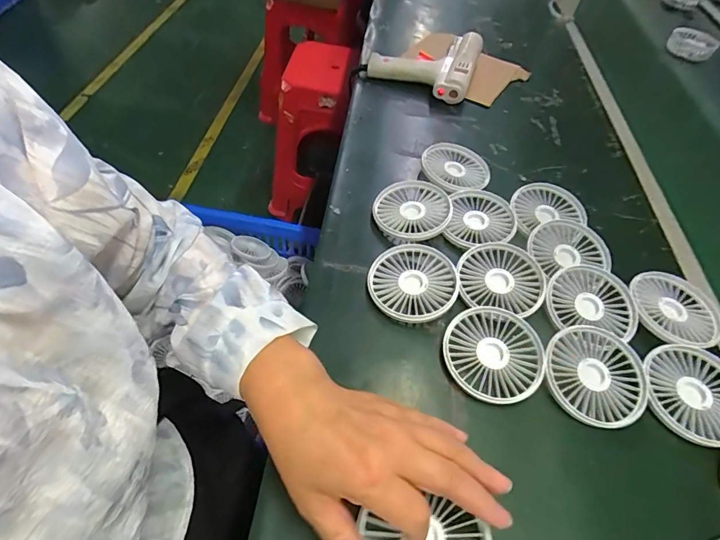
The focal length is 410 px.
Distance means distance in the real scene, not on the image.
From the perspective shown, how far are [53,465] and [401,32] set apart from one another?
805 mm

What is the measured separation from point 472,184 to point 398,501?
1.218 feet

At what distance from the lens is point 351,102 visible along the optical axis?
1.907ft

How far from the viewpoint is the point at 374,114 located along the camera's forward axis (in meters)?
0.589

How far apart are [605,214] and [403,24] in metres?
0.513

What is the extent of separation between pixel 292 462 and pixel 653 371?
32.5 centimetres

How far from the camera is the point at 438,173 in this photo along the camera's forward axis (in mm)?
502

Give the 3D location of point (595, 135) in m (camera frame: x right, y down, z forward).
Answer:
(0.340, -0.195, 0.594)

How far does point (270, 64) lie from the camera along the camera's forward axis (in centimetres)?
152.9

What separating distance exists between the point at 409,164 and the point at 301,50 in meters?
0.777

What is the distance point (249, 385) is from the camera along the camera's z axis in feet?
0.932

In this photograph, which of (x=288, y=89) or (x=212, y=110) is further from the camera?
(x=212, y=110)

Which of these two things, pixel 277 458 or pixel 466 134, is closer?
pixel 277 458

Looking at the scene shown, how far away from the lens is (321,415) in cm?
26.8

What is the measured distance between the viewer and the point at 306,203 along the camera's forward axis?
49.55 inches

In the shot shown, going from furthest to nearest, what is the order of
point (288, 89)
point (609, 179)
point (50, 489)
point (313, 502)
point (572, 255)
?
1. point (288, 89)
2. point (609, 179)
3. point (572, 255)
4. point (313, 502)
5. point (50, 489)

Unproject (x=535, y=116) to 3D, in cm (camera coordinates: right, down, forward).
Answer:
(26.3, -23.1, 61.6)

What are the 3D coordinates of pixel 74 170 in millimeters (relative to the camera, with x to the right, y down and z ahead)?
(-166, -58, 239)

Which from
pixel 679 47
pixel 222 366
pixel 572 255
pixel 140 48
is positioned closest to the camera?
pixel 222 366

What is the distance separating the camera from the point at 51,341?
217mm

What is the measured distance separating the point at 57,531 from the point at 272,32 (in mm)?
1576

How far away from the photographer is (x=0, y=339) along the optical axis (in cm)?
19.0

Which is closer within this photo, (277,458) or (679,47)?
(277,458)
